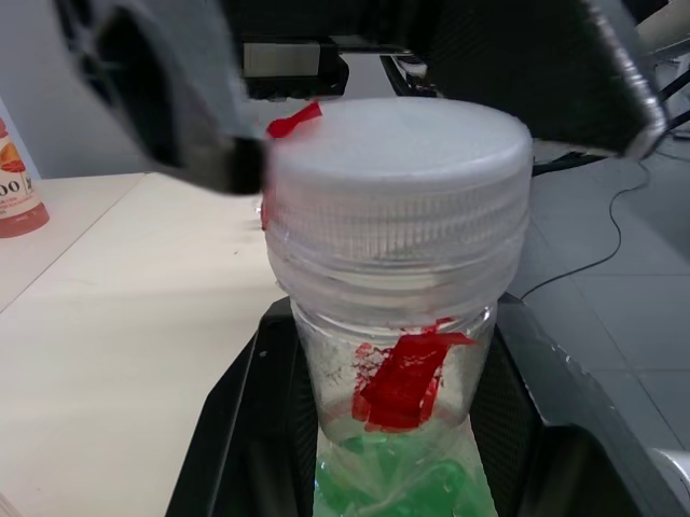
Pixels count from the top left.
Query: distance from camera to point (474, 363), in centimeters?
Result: 6.4 centimeters
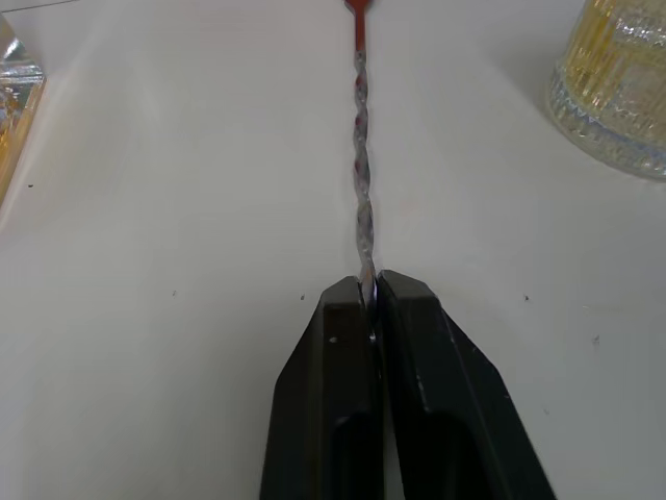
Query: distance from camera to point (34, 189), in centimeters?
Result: 13.6 centimeters
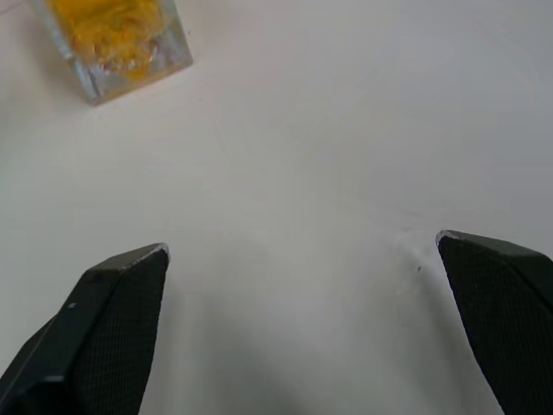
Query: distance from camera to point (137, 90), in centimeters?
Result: 18.6 centimeters
